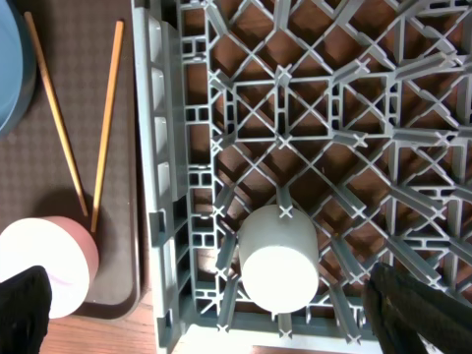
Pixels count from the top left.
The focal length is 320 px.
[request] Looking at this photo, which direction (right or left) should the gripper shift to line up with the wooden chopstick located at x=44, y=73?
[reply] left
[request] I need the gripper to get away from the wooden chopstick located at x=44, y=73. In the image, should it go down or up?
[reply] down
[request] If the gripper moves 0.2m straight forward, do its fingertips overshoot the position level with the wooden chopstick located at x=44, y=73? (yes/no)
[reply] no
